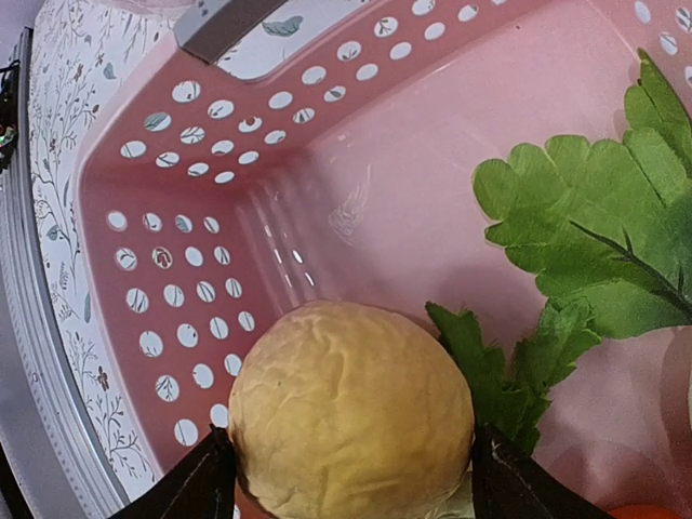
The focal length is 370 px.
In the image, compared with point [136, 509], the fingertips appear higher.
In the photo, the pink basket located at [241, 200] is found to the left of the gripper.
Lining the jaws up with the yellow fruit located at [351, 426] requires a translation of 1 millimetre to the left and 24 millimetres up.
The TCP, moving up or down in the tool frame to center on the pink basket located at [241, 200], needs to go 40 millimetres up.
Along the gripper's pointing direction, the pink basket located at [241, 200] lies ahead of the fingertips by 101 millimetres.
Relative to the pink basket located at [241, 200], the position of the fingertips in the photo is lower.
